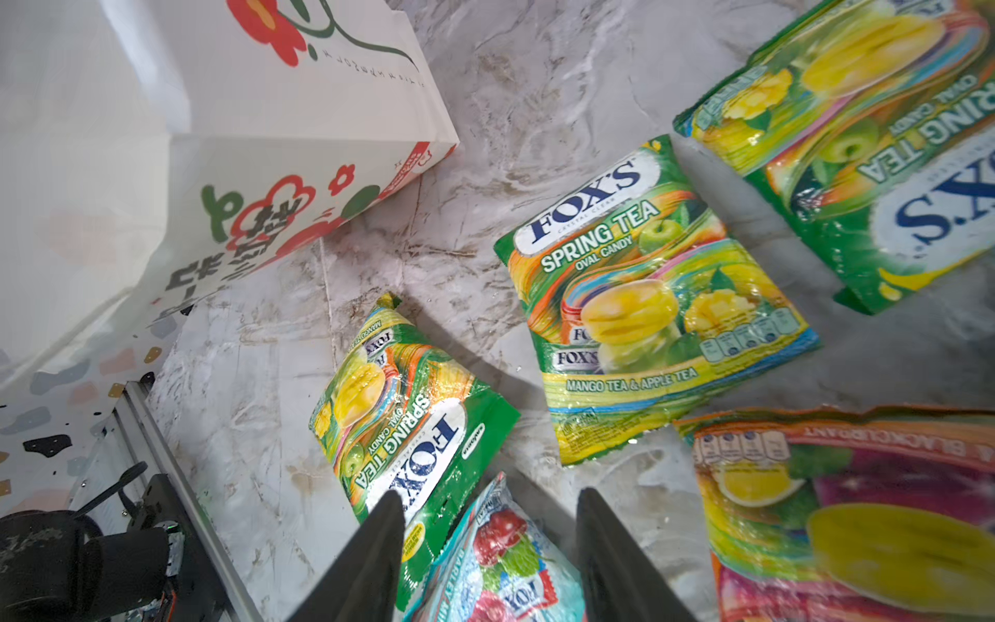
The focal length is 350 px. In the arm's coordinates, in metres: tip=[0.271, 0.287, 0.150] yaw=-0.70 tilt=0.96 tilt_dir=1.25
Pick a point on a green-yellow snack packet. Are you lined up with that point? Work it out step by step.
Green-yellow snack packet: pixel (658, 314)
Going straight down, the gripper lands at: (594, 483)
Offset right in the image ≈ 0.051 m
Offset up in the image ≈ 0.082 m
Image right, in the arm's axes = (cos(yaw), sin(yaw)) = (cos(-0.70), sin(-0.70)) = (0.765, -0.644)
Image up, in the arm's axes = (-sin(yaw), cos(yaw)) = (0.644, 0.765)
Move = offset right × image right + offset up × image up = 0.051 × (0.765, -0.644) + 0.082 × (0.644, 0.765) = (0.092, 0.030) m
New position = tip + move = (0.271, 0.287) + (0.092, 0.030) = (0.363, 0.317) m
Length of the move = √(0.092² + 0.030²) = 0.097 m
Lined up (within 0.02 m)? 0.097 ≥ 0.02, so no
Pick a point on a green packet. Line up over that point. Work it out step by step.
Green packet: pixel (409, 424)
Going straight down, the gripper lands at: (594, 483)
Offset right in the image ≈ -0.119 m
Offset up in the image ≈ 0.036 m
Image right, in the arm's axes = (cos(yaw), sin(yaw)) = (cos(-0.70), sin(-0.70)) = (0.765, -0.644)
Image up, in the arm's axes = (-sin(yaw), cos(yaw)) = (0.644, 0.765)
Move = offset right × image right + offset up × image up = -0.119 × (0.765, -0.644) + 0.036 × (0.644, 0.765) = (-0.068, 0.104) m
New position = tip + move = (0.271, 0.287) + (-0.068, 0.104) = (0.203, 0.391) m
Length of the move = √((-0.068)² + 0.104²) = 0.124 m
Lined up already (within 0.02 m)? 0.124 ≥ 0.02, so no
